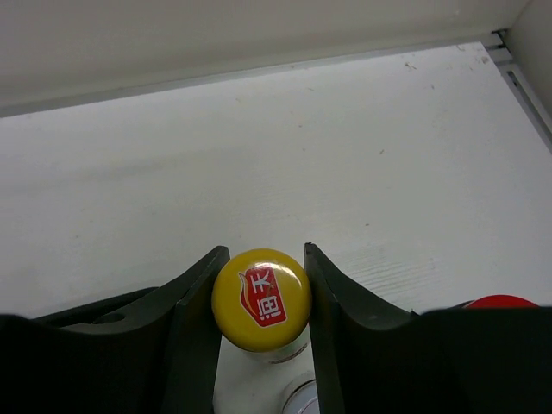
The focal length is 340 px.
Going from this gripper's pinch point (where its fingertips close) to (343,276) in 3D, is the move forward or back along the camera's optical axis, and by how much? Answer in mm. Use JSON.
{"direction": "back", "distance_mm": 45}

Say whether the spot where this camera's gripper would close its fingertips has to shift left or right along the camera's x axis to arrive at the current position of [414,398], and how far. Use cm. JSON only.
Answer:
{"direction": "right", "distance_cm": 2.0}

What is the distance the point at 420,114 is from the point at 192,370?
0.402m

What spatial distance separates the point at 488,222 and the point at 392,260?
0.373ft

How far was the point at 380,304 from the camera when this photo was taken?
0.267 feet

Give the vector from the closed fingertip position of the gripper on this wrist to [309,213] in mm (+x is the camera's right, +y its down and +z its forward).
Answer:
(37, -16, 201)

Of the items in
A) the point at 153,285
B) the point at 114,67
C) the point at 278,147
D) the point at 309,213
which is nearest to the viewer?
the point at 153,285

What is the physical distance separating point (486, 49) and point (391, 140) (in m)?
0.222

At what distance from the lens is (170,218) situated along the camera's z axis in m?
0.347

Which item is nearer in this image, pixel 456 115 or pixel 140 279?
pixel 140 279

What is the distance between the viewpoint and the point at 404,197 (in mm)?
357

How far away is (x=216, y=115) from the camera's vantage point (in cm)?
40.0

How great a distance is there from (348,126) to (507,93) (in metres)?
0.210

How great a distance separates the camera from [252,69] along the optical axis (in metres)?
0.432

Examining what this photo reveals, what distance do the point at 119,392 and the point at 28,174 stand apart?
0.406 metres

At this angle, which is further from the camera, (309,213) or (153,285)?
(309,213)

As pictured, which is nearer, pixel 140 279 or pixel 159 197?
pixel 140 279

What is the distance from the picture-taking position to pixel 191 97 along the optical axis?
41.1 cm

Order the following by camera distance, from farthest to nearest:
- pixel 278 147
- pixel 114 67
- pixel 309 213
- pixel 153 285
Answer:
1. pixel 114 67
2. pixel 278 147
3. pixel 309 213
4. pixel 153 285

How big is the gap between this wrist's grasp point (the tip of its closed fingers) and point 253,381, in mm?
188

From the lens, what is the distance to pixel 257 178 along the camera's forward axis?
36.6 centimetres

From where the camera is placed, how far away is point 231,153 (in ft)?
1.242

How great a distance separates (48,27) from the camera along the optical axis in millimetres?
347

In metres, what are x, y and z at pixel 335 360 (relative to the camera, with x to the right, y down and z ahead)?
(0.012, 0.031, 0.068)

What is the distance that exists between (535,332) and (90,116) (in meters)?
0.459

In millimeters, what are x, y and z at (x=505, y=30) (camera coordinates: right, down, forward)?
(327, -257, 480)

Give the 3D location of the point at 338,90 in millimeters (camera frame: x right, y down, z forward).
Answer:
(75, -146, 416)
